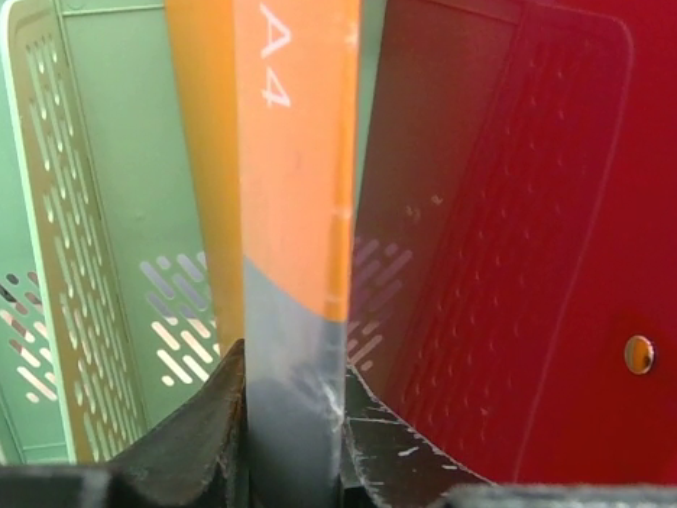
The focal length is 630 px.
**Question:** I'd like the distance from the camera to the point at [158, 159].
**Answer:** 308 millimeters

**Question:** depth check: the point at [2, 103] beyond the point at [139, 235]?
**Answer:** no

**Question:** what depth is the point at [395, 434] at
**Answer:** 89 millimeters

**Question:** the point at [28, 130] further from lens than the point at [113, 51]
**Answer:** no

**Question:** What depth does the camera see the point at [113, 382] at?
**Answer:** 282 millimeters

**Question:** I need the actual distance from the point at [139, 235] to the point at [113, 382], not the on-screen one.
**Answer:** 81 millimeters

